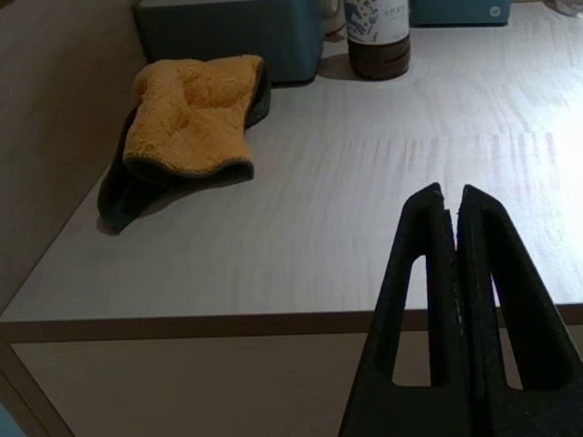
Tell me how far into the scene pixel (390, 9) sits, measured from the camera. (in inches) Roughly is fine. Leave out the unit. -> 22
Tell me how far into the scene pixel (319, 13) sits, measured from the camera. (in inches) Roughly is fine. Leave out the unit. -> 25
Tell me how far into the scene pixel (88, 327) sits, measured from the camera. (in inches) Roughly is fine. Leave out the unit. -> 16
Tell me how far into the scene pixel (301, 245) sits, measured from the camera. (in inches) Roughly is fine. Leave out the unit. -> 17
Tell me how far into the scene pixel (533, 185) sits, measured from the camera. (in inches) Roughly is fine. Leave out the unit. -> 17
